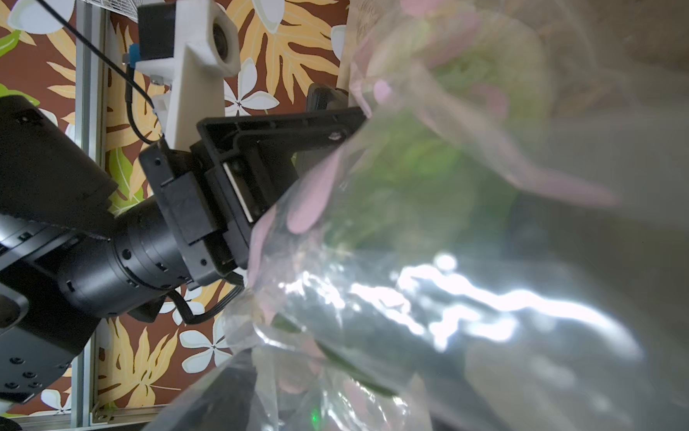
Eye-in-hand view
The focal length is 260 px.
For pixel [82, 380] versus pixel [222, 42], closer to the camera is pixel [222, 42].
From where the picture was taken, pixel [174, 179] is about 112 mm away.
Seen from the camera, of pixel [38, 187] and pixel [425, 346] the further one is pixel [38, 187].
Measured from the camera, pixel [211, 78] is 157 mm away.
The camera sees pixel [81, 98] at a depth of 400 mm.
